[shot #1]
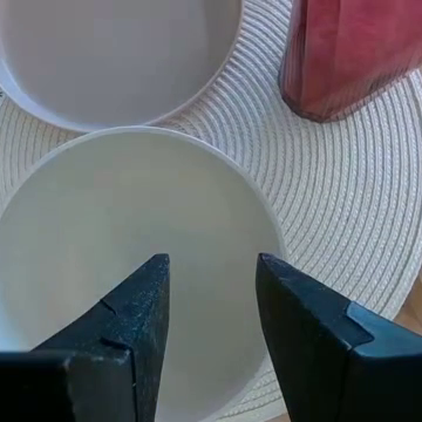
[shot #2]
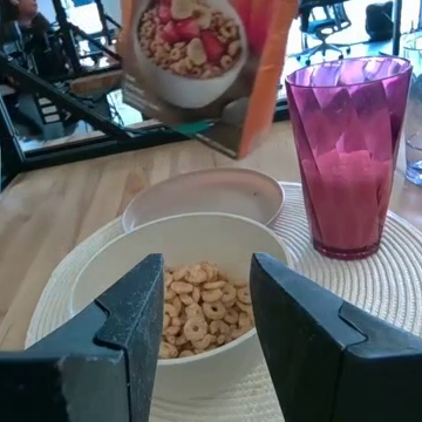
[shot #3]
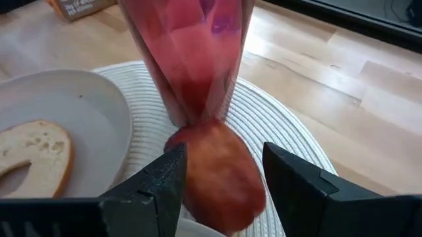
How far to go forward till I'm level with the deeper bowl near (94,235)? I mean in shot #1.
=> 12.3cm.
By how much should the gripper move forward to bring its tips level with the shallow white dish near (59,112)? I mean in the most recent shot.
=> 10.4cm.
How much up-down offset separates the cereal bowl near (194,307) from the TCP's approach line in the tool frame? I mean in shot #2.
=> Down by 8.9cm.
